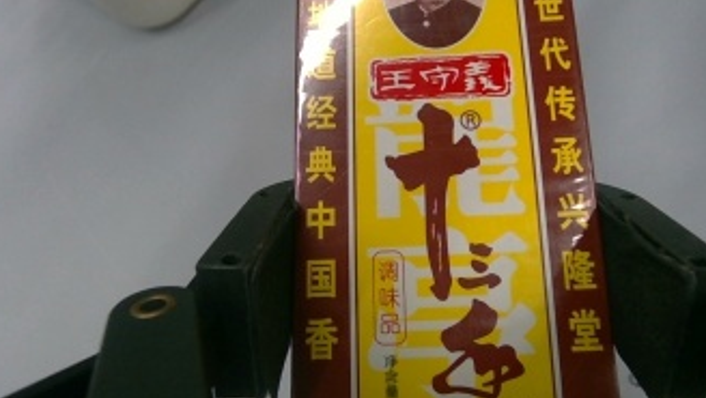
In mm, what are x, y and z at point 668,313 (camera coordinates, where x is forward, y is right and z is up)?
(64, 45, -16)

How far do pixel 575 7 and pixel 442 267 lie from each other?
0.14 meters

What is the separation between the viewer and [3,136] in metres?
0.23

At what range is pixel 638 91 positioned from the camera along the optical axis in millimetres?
153

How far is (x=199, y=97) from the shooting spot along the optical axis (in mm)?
208

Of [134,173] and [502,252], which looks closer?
[502,252]

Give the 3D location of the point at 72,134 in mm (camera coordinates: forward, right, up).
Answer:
(222, -127, 29)

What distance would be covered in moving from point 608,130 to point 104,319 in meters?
0.19

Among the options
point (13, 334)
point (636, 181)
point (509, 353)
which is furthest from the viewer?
point (13, 334)

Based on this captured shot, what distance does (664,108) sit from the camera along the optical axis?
14.8 cm

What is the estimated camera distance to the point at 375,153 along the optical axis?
0.271 feet

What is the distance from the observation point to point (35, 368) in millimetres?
182

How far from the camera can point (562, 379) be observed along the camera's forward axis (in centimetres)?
7.3

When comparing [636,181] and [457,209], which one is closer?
[457,209]

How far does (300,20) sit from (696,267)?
77 millimetres

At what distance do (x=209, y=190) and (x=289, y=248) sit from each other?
4.64 inches

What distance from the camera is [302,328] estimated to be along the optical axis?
80 mm

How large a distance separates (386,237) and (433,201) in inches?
0.41

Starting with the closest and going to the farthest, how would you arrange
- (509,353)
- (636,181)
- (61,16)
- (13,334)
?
1. (509,353)
2. (636,181)
3. (13,334)
4. (61,16)

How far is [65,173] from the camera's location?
21.4 centimetres

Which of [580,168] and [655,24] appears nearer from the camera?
[580,168]

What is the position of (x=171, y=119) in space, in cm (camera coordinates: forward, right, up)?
(20.8, -7.8, 3.5)

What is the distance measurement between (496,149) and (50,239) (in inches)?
7.64
